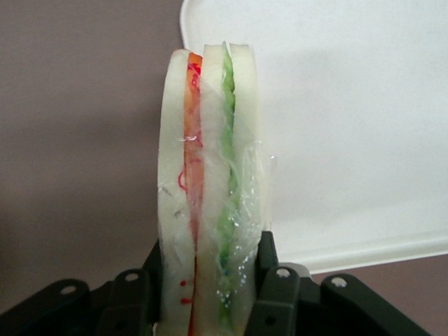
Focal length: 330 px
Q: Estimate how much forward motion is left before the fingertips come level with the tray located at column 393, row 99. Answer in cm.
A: 13.6 centimeters
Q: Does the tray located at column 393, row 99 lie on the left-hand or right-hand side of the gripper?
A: Right
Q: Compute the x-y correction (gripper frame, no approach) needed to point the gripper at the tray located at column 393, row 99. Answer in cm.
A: 12.9 centimeters right / 6.4 centimeters up
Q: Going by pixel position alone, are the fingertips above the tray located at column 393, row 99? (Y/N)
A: N
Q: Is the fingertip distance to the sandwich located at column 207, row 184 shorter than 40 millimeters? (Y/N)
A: N
